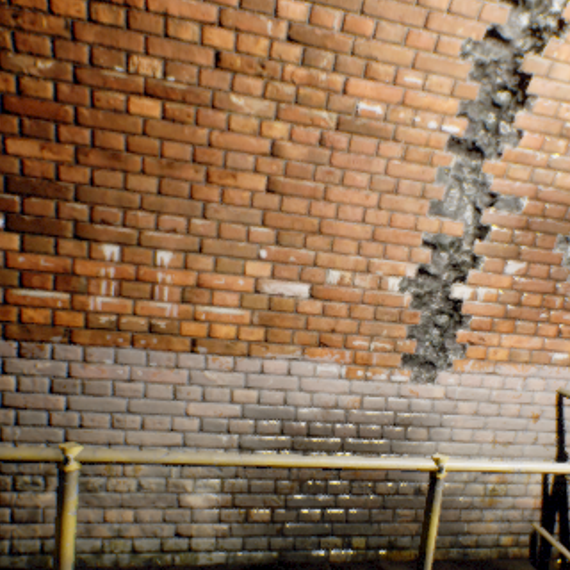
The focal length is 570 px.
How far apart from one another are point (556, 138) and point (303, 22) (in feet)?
4.98

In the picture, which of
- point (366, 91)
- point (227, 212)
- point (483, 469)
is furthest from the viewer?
point (227, 212)

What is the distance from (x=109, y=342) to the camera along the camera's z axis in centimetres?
320

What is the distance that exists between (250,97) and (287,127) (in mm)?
232

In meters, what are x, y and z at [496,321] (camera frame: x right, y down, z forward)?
(1.34, 0.23, 3.44)

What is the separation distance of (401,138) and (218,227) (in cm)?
109

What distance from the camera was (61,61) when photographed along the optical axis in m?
2.83

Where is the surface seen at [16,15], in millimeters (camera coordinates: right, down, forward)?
(-1124, -1146, 2723)

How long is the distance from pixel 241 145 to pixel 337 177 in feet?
1.74

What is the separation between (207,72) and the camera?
9.41 feet

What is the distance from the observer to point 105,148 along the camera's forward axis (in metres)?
3.00

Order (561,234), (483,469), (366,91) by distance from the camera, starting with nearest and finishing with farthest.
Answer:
(483,469)
(366,91)
(561,234)

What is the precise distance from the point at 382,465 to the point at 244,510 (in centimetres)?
170

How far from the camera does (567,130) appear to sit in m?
3.07

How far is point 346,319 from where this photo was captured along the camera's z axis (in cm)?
333

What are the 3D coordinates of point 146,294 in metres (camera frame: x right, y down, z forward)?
(-0.72, 0.07, 3.19)

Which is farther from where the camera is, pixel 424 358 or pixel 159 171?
pixel 424 358

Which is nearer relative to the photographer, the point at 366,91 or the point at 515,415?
the point at 366,91

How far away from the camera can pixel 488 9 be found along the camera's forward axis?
2.69 metres

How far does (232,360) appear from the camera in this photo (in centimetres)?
329

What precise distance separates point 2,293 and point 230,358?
46.8 inches

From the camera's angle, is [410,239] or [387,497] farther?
[387,497]

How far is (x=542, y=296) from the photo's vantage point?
344 centimetres
